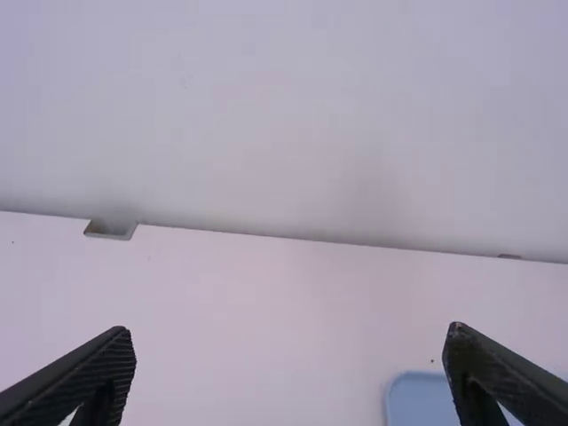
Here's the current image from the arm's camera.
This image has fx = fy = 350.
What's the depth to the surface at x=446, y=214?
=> The camera's distance to the surface at x=446, y=214 comes out to 46.8cm.
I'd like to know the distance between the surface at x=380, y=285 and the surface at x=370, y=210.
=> The estimated distance from the surface at x=370, y=210 to the surface at x=380, y=285 is 10.0cm.
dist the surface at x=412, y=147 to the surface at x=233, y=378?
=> The surface at x=412, y=147 and the surface at x=233, y=378 are 31.8cm apart.
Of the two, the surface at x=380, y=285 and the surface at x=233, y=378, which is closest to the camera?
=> From the camera's viewpoint, the closer of the surface at x=380, y=285 and the surface at x=233, y=378 is the surface at x=233, y=378.
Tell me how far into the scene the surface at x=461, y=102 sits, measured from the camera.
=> The camera's distance to the surface at x=461, y=102 comes out to 36.1cm.
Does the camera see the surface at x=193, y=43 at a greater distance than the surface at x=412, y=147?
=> no
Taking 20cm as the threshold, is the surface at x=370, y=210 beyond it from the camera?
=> yes
